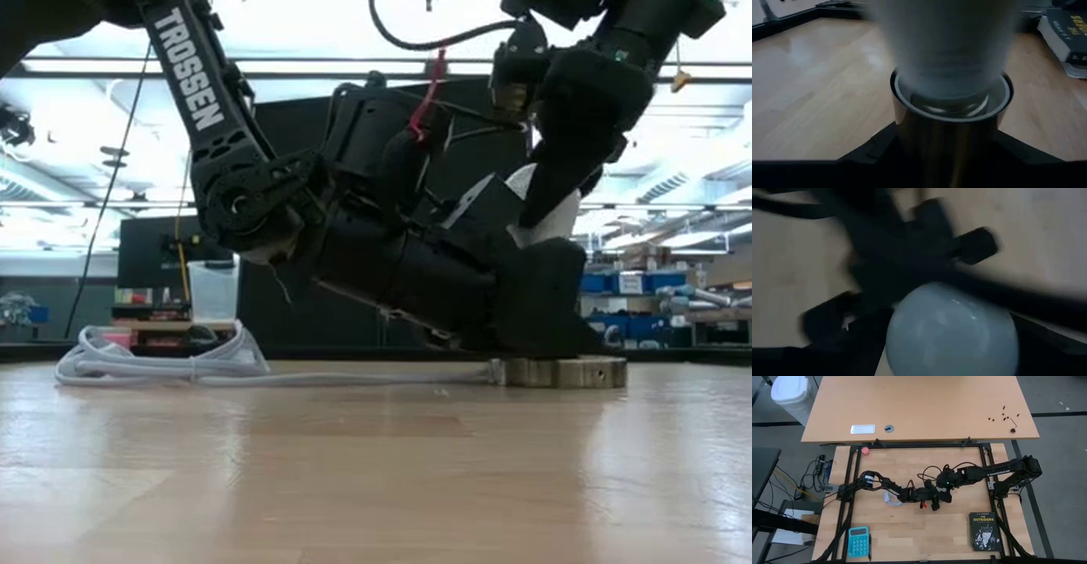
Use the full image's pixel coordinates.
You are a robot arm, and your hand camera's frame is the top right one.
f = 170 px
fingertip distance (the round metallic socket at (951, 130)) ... 0.053 m
